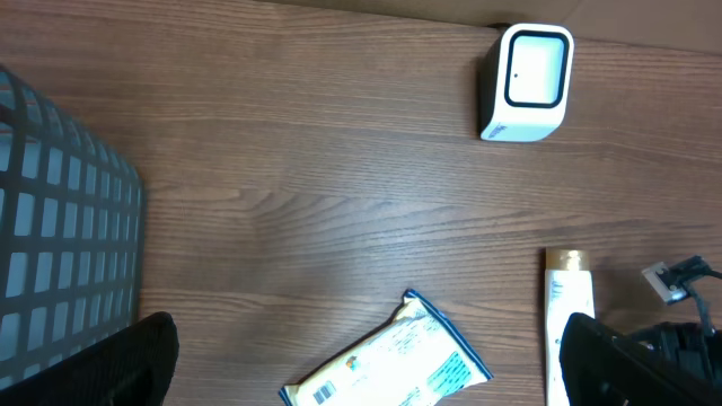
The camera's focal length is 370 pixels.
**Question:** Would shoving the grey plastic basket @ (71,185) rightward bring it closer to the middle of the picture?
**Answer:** Yes

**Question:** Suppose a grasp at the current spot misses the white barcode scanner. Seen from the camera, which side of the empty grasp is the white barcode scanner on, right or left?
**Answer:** Right

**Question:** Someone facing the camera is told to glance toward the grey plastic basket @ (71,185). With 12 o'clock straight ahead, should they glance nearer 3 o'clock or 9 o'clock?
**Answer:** 3 o'clock

